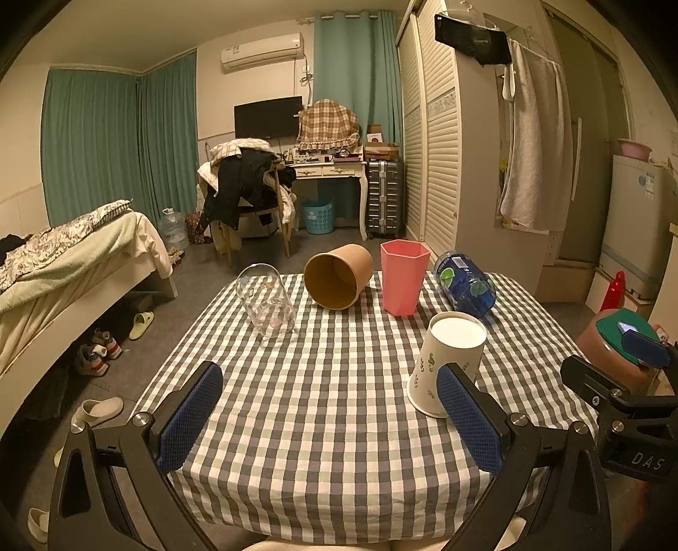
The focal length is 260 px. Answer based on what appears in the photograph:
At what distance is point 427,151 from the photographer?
1.544 metres

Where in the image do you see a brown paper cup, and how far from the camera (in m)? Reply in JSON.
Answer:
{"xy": [337, 276], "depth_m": 0.428}

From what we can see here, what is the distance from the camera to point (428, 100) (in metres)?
1.350

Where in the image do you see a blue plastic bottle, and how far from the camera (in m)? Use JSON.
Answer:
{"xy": [466, 284], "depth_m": 0.314}

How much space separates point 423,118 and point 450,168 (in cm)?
59.0

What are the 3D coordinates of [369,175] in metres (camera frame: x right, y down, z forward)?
(0.333, -0.959, 2.027)

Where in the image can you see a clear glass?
(267,303)

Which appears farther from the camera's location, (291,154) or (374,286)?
(291,154)

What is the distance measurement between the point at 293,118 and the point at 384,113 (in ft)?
2.939

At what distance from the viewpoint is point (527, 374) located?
0.739ft

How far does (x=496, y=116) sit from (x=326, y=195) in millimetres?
1848

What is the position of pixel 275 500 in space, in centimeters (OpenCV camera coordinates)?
(-4.2, 16.2, 14.9)

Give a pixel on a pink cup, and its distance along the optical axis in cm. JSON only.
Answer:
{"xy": [403, 276], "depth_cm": 32.3}

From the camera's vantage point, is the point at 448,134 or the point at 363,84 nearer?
the point at 448,134

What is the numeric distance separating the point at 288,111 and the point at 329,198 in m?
1.012

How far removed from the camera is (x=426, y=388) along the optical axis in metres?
0.204

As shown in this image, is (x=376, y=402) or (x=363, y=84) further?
(x=363, y=84)

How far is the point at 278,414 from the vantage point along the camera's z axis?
0.222 m

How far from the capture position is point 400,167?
1.990 meters

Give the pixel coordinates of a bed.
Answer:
(64, 263)

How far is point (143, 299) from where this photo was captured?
1353mm

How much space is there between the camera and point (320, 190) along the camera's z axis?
96.60 inches

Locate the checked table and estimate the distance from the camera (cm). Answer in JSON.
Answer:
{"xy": [322, 403], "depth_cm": 23.3}
